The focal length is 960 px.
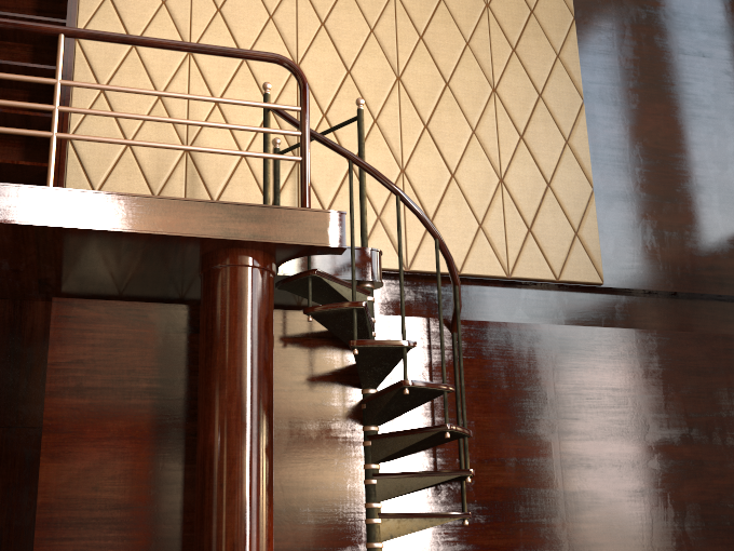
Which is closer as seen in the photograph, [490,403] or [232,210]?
[232,210]

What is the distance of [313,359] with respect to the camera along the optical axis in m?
4.31

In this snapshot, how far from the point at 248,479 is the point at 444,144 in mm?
2557

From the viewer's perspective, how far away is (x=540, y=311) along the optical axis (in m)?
5.49

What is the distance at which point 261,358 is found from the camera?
3.86m

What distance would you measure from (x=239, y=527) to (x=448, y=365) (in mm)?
1344

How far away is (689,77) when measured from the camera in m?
6.26

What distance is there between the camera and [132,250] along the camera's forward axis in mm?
3928

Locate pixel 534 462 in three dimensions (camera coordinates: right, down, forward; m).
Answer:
(0.78, 0.87, 4.47)

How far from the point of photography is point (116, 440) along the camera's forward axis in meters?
3.95

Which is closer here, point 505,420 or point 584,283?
point 505,420

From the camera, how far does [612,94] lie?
19.8 ft

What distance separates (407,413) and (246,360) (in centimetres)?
91

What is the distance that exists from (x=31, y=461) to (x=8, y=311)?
72 cm

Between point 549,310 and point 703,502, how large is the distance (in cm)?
135

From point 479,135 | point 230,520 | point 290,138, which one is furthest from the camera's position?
point 479,135

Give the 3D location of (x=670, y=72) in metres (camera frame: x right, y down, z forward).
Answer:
(1.96, -1.31, 6.22)

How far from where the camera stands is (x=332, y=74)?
5443 mm

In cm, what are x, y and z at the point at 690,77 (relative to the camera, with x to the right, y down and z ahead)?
(210, -129, 626)

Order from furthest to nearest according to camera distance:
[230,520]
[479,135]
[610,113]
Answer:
1. [610,113]
2. [479,135]
3. [230,520]

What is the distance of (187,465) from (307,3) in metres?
2.85

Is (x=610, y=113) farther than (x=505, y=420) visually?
Yes

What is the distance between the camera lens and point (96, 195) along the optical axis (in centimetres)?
374
